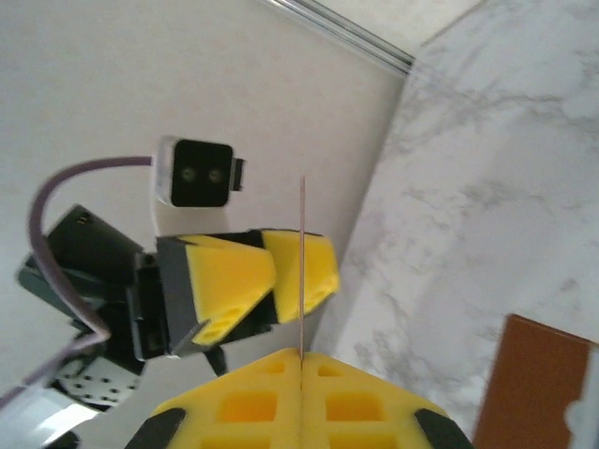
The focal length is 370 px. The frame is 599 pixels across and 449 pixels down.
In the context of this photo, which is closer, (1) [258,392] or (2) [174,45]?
(1) [258,392]

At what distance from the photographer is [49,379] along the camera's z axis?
11.17 inches

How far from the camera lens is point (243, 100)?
0.750 m

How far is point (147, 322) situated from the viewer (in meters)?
0.200

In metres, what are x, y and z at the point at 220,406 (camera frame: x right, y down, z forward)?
(-0.014, 0.033, 0.067)

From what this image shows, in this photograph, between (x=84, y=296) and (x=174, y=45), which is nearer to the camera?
(x=84, y=296)

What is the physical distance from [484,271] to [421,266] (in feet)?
0.367

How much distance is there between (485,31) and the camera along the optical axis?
1.835 feet

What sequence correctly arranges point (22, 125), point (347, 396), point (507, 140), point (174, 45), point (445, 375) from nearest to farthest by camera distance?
point (347, 396) < point (445, 375) < point (507, 140) < point (22, 125) < point (174, 45)

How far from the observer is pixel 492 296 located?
372 mm

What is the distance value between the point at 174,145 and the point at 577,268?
0.323 m

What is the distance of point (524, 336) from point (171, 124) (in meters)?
0.663

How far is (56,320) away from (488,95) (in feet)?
2.577

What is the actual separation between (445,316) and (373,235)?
25.6 cm

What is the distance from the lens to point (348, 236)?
2.682 ft

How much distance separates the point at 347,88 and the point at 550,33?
1.426 ft

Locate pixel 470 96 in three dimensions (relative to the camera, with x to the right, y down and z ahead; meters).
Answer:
(0.248, -0.186, 0.537)

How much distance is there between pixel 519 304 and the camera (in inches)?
13.37

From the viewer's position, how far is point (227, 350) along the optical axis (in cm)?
74.0

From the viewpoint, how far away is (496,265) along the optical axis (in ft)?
1.249

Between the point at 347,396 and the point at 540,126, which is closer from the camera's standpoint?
the point at 347,396

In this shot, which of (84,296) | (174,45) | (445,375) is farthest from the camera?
(174,45)

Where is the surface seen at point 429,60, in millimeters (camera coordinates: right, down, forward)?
(248, -312, 704)
